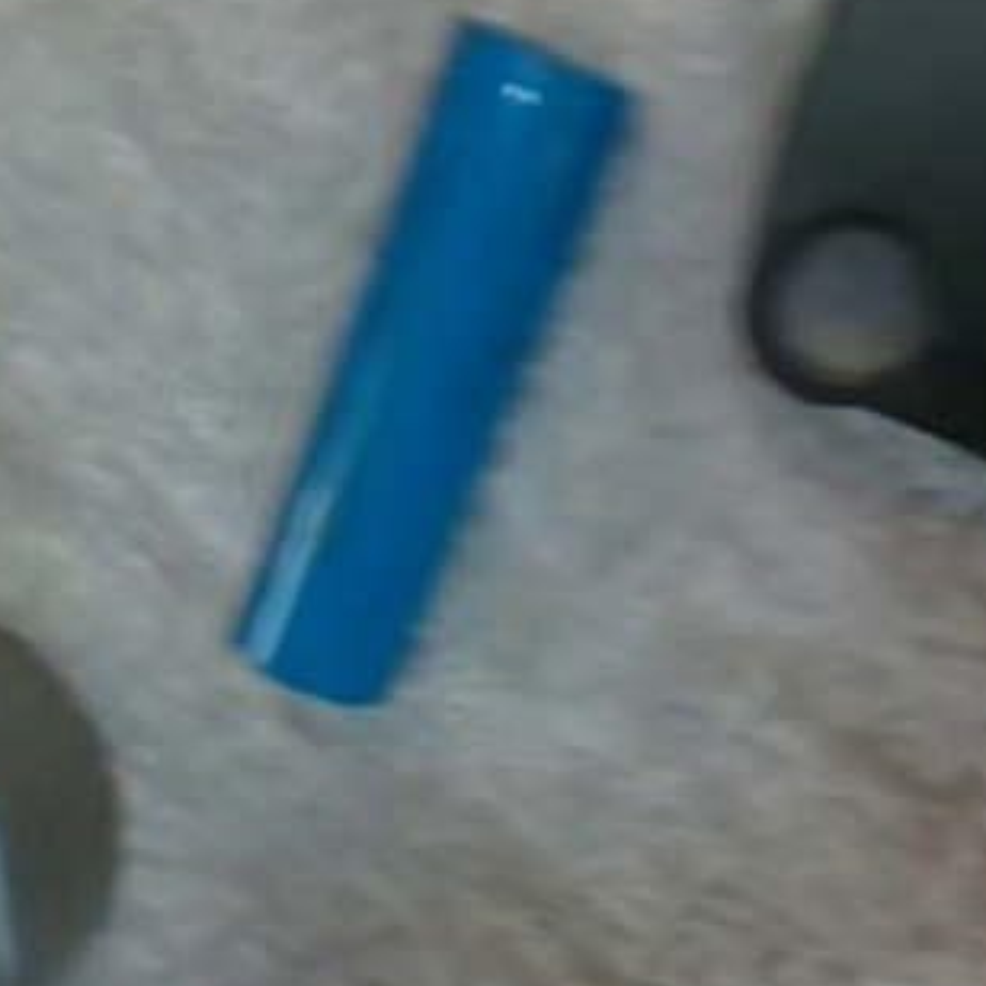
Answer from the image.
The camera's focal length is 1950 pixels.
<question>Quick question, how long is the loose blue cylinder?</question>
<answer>6 centimeters</answer>
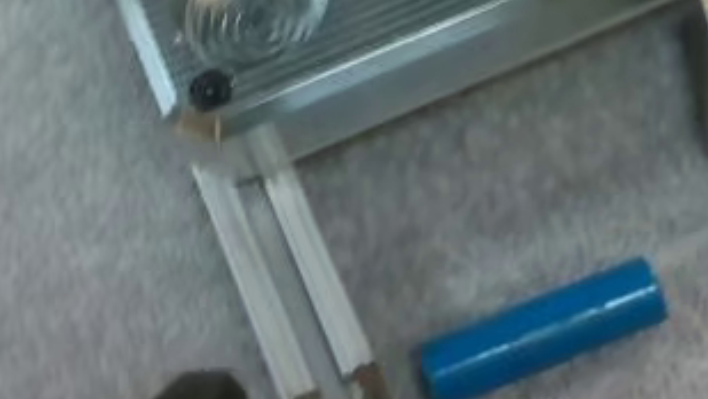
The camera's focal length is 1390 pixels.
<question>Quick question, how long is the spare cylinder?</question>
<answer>7 centimeters</answer>
